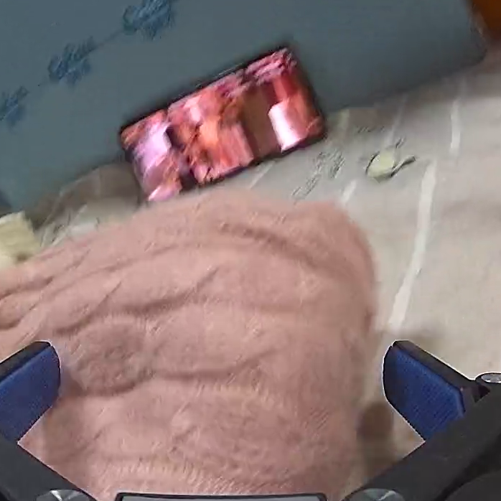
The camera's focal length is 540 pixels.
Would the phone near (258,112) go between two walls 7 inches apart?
Yes.
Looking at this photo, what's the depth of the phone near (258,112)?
Approx. 39.2 centimetres.
